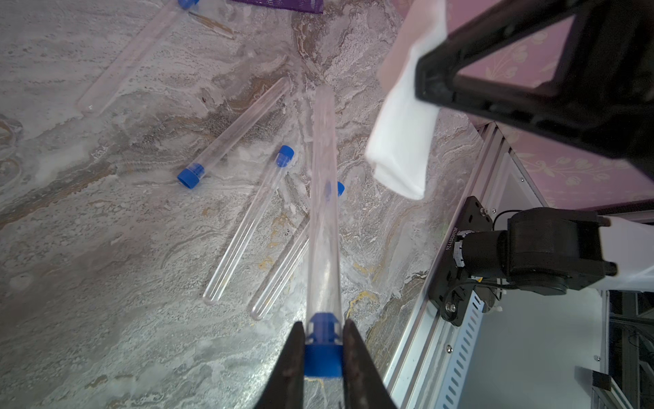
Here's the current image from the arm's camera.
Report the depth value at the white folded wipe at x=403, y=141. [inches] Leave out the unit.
4.1
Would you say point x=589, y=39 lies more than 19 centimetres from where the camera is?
No.
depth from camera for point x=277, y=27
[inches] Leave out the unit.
11.4
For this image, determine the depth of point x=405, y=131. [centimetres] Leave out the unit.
10.4
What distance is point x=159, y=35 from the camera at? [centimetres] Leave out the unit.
22.1
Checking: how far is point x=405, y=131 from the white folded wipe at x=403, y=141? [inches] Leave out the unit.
0.2
